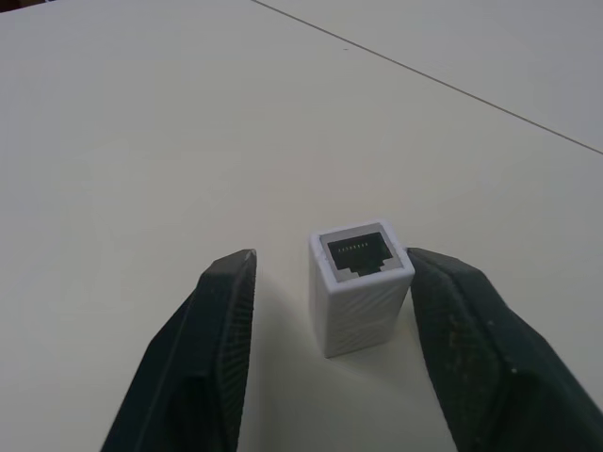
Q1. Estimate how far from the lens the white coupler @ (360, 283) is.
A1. 7.9 centimetres.

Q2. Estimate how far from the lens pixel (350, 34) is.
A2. 22.8 centimetres.

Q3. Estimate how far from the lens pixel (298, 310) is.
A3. 10.7 centimetres.

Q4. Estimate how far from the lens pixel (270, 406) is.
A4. 9.2 centimetres.

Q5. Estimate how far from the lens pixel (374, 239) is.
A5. 8.8 centimetres.

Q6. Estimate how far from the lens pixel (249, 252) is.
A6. 9.5 centimetres.

